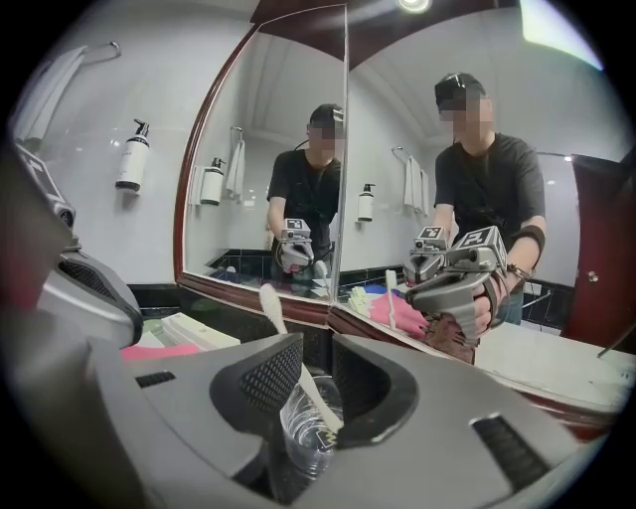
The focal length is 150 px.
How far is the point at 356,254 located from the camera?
2.233 ft

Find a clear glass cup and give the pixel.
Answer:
[298,442]

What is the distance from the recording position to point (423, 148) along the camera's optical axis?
3.688 feet

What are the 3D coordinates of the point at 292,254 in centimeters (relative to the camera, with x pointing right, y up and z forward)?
(-7.7, 0.9, 41.8)

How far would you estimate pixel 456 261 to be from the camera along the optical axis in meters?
0.23

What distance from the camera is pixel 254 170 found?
1.33m

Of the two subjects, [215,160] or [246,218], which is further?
[246,218]

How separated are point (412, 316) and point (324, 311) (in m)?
0.28

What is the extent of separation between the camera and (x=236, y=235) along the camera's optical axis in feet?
4.40

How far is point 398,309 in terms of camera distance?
37.9 cm

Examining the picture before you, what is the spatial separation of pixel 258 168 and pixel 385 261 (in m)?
1.47

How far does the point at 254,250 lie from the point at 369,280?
1.19 meters

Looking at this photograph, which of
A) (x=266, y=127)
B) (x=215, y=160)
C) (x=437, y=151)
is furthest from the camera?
(x=266, y=127)

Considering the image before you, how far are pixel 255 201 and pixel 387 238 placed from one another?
1270mm

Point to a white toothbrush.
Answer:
[315, 396]

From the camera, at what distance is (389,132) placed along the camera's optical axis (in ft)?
2.45

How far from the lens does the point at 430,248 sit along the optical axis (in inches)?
13.93

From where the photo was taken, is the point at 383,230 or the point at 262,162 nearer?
the point at 383,230

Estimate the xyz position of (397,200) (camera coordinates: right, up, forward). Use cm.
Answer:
(49.9, 37.1, 86.2)
